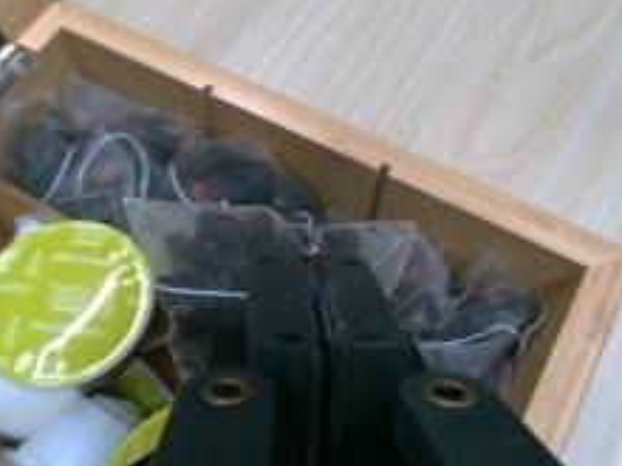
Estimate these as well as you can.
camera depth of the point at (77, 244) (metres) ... 0.180
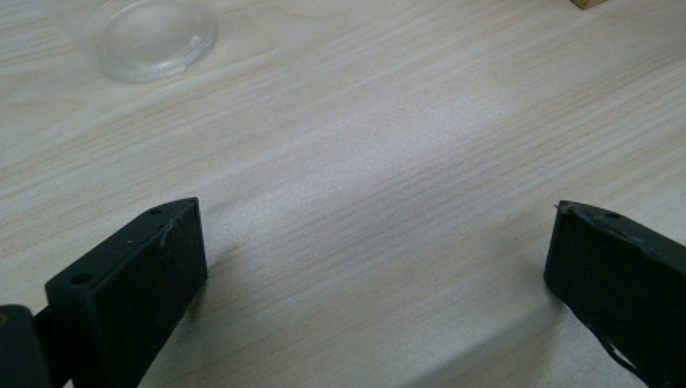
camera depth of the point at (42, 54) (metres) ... 0.135
